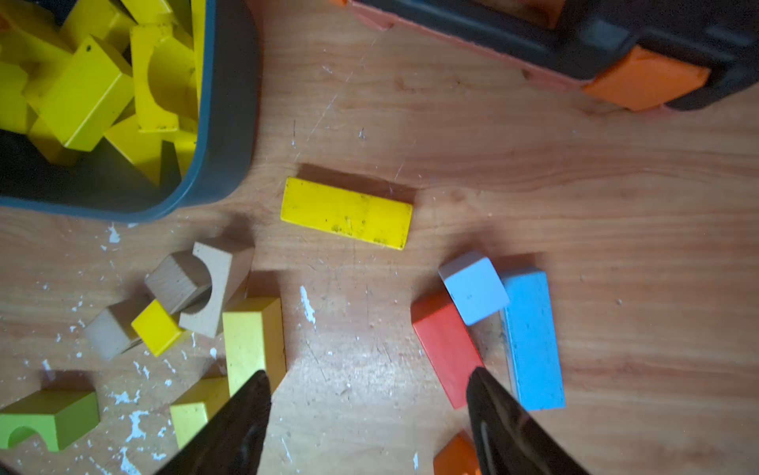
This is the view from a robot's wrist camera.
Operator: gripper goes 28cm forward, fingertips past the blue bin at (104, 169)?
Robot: Yes.
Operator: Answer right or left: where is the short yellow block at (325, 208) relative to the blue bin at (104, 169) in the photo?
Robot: Right.
